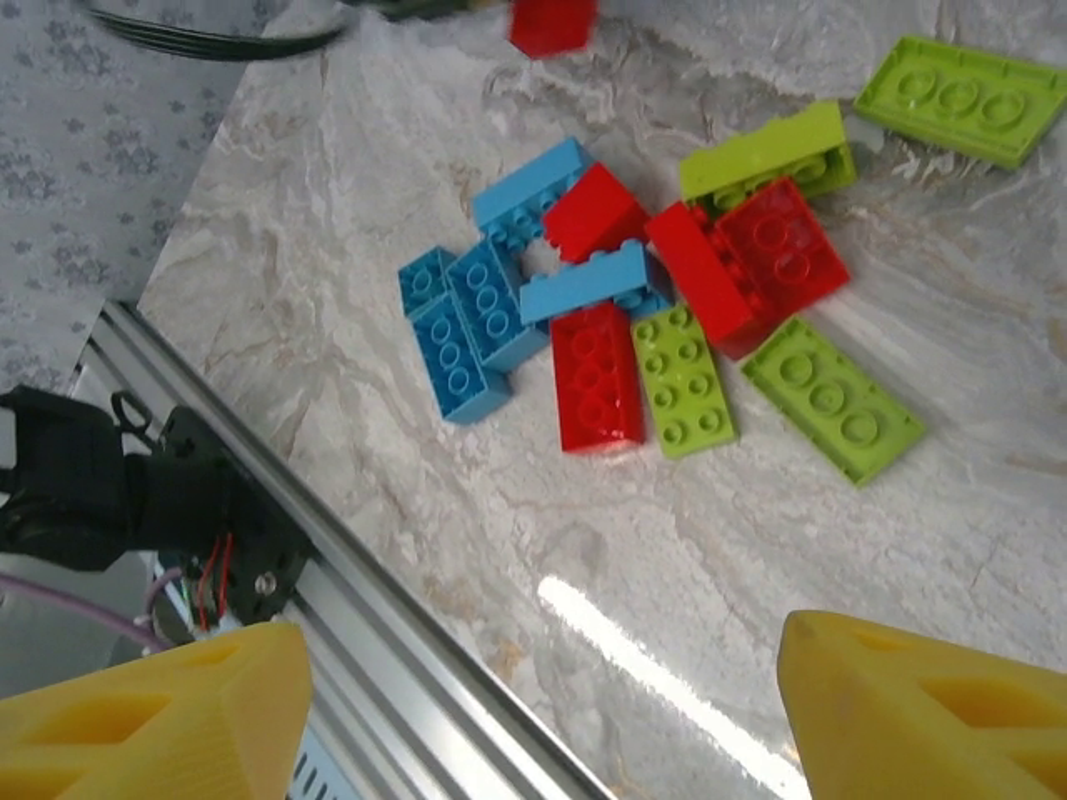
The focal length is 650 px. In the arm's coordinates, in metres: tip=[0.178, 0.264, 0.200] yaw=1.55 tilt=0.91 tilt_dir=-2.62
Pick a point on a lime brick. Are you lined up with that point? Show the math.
Lime brick: at (691, 412)
Where the gripper would land if lowered vertically: (816, 614)
Offset right in the image ≈ -0.037 m
Offset up in the image ≈ 0.082 m
Image right, in the arm's axes = (cos(yaw), sin(yaw)) = (cos(1.55), sin(1.55)) = (0.021, 1.000)
Image up, in the arm's axes = (-sin(yaw), cos(yaw)) = (-1.000, 0.021)
Move = offset right · image right + offset up · image up = -0.037 · (0.021, 1.000) + 0.082 · (-1.000, 0.021) = (-0.083, -0.035) m
Goal = tip + move = (0.178, 0.264) + (-0.083, -0.035) = (0.095, 0.229) m
Distance to move = √((-0.083)² + (-0.035)²) = 0.090 m
Lined up (within 0.02 m)? 0.090 ≥ 0.02, so no
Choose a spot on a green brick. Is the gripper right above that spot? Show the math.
Green brick: at (987, 107)
Where the gripper would land if lowered vertically: (816, 614)
Offset right in the image ≈ 0.086 m
Offset up in the image ≈ 0.175 m
Image right, in the arm's axes = (cos(yaw), sin(yaw)) = (cos(1.55), sin(1.55)) = (0.021, 1.000)
Image up, in the arm's axes = (-sin(yaw), cos(yaw)) = (-1.000, 0.021)
Move = offset right · image right + offset up · image up = 0.086 · (0.021, 1.000) + 0.175 · (-1.000, 0.021) = (-0.173, 0.090) m
Goal = tip + move = (0.178, 0.264) + (-0.173, 0.090) = (0.005, 0.354) m
Distance to move = √((-0.173)² + 0.090²) = 0.195 m
Lined up (within 0.02 m)? 0.195 ≥ 0.02, so no
